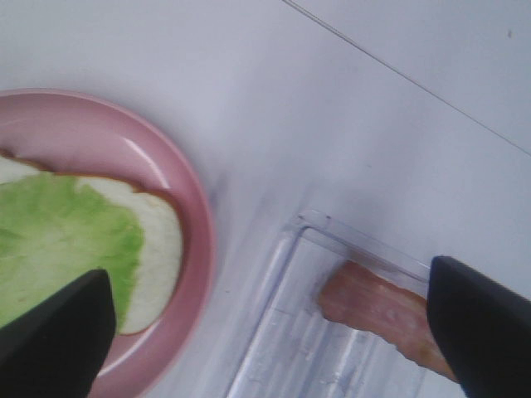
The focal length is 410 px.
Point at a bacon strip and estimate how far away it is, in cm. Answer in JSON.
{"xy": [357, 298], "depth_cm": 33.2}
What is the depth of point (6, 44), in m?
0.273
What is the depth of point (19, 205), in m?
0.249
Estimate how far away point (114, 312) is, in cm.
12.2
